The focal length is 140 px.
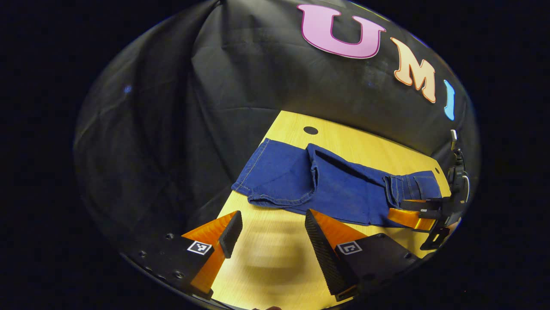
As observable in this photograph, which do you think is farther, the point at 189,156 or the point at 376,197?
the point at 189,156

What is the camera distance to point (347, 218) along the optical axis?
22.5cm

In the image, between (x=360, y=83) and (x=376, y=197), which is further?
(x=360, y=83)

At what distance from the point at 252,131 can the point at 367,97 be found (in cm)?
56.1

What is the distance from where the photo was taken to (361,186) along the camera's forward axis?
0.293 m

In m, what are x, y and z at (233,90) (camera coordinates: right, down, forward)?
(-0.182, -0.333, 0.517)

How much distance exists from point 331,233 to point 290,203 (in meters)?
0.164

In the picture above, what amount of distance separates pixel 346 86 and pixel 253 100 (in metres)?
0.400

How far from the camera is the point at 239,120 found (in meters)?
0.618

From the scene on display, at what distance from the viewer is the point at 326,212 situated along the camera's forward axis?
9.43 inches

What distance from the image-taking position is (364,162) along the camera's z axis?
374mm

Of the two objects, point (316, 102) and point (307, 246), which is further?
point (316, 102)

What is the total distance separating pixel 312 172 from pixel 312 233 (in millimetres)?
116

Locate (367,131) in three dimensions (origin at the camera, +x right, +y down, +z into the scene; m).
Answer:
(0.434, -0.139, 0.533)

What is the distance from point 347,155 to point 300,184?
0.220 meters

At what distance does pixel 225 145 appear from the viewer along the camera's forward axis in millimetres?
703

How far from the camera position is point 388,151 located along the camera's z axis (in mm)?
438

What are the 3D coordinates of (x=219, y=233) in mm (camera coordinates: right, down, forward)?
(-44, 68, 88)

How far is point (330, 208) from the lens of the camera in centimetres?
24.7

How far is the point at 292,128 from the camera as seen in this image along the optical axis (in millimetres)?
480

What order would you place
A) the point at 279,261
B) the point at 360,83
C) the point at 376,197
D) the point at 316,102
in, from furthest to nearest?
the point at 316,102
the point at 360,83
the point at 376,197
the point at 279,261

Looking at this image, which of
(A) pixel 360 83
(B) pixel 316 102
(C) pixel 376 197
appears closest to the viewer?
(C) pixel 376 197

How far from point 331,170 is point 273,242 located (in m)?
0.222
